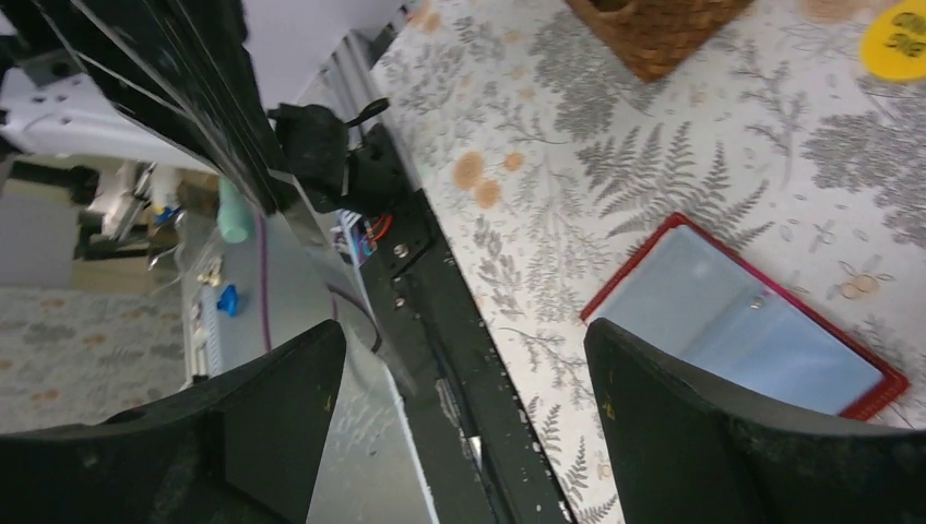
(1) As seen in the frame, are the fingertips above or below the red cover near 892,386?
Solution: above
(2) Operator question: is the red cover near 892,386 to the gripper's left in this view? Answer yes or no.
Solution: no
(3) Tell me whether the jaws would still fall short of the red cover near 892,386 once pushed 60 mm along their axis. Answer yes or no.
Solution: no
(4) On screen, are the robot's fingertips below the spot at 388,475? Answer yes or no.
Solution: no
